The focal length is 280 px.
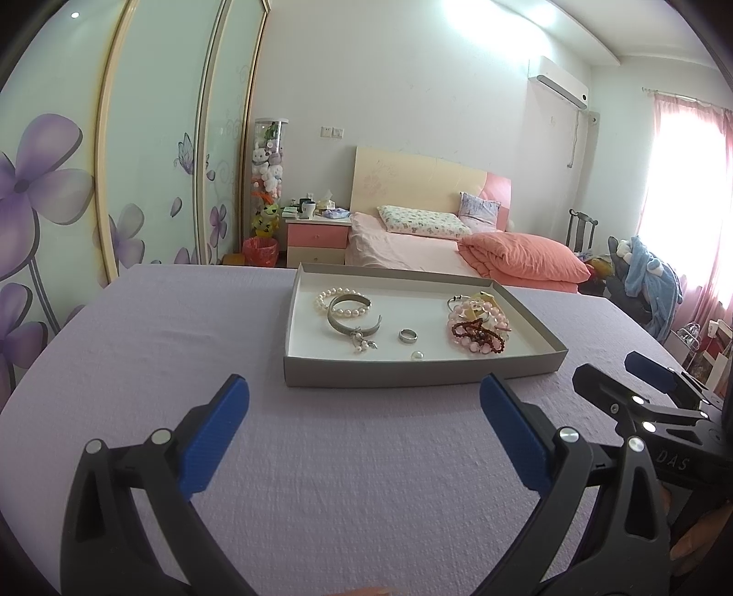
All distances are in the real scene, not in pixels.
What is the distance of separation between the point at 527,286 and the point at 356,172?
4.926ft

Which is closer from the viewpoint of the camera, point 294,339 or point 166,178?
point 294,339

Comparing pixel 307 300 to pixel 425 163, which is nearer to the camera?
pixel 307 300

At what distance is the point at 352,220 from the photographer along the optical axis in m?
2.036

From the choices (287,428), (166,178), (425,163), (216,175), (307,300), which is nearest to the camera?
(287,428)

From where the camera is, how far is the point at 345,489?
15.9 centimetres

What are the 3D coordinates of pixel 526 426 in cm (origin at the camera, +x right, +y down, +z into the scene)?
(4.6, 3.7, 6.6)

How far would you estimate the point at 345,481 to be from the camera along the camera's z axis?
16.6 centimetres

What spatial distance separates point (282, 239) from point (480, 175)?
1.798 metres

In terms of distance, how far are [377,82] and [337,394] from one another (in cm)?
238.2

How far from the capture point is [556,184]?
7.873 feet

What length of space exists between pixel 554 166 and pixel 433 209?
161.7cm

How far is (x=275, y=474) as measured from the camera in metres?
0.160

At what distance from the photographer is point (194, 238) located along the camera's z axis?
4.154ft

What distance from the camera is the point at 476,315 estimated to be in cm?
35.7

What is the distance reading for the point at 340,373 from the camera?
0.233 meters

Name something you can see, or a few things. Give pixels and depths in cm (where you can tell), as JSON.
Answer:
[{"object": "purple cloth", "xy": [183, 330], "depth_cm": 27.5}, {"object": "pearl bracelet", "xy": [341, 301]}, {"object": "small loose pearl", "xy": [416, 355]}, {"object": "pink quilt", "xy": [527, 259], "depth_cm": 124.8}]

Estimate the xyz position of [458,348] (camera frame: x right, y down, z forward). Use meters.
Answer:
(0.111, 0.059, 0.320)
